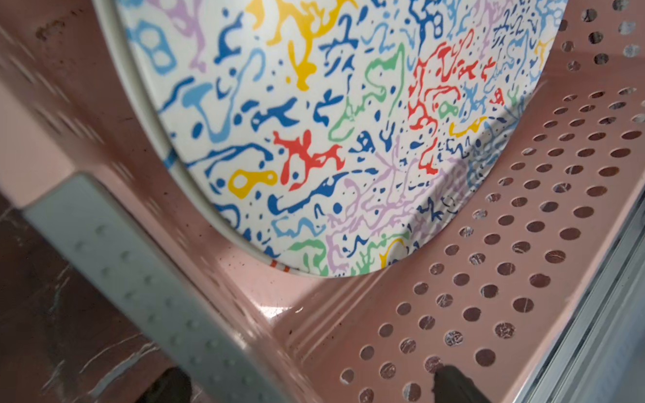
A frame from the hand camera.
> Say the depth of the spot at (x=493, y=178). (Unit: centimeters) Answer in JSON.
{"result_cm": 22.0}
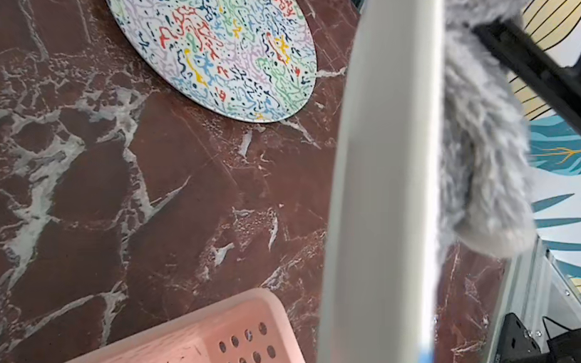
> Say the depth of the spot at (x=318, y=90). (Unit: centimeters) Answer in JSON.
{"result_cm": 58.2}
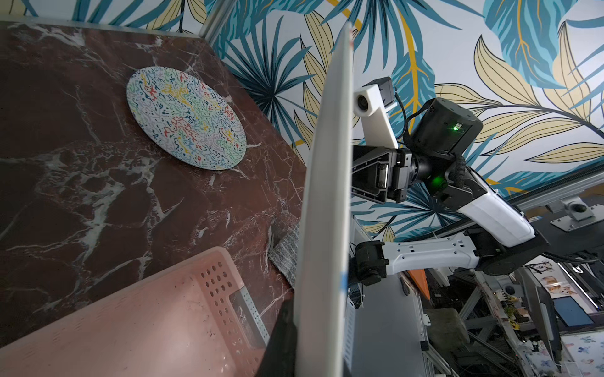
> Say the depth of the spot at (x=455, y=179). (Unit: centimeters) Answer in JSON.
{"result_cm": 32.0}
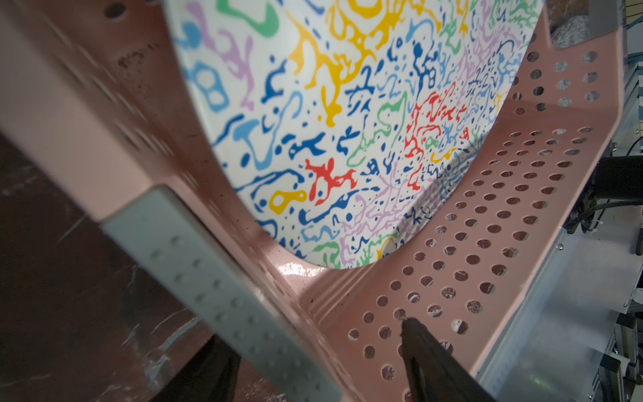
> Say the depth of the spot at (x=420, y=358). (Unit: centimeters) Answer in JSON.
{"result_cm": 7.7}
